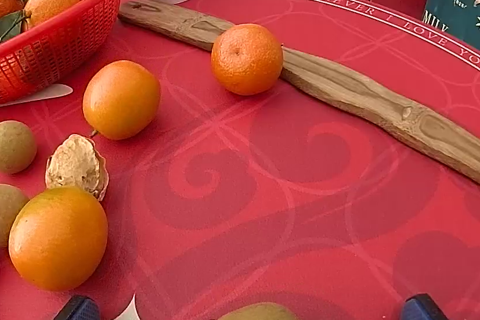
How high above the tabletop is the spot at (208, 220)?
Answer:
About 0.0 centimeters.
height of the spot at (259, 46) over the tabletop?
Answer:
About 2.9 centimeters.
